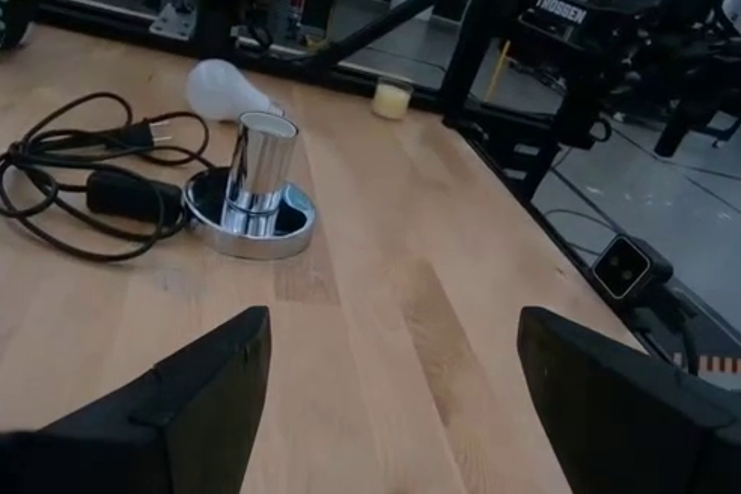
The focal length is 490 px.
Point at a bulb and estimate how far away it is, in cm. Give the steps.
Pixel: (217, 89)
Edges: (211, 121), (248, 80)
Apparent span = sqrt((248 - 211)^2 + (121 - 80)^2) = 55 px
Actual span: about 5.3 cm
Depth = focal length * actual span / apparent span = 490 * 5.3 / 55 = 47.2 cm
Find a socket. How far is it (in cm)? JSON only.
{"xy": [258, 193], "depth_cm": 32.2}
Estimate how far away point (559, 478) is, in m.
0.238
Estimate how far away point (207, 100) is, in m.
0.462
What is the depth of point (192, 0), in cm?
62.1
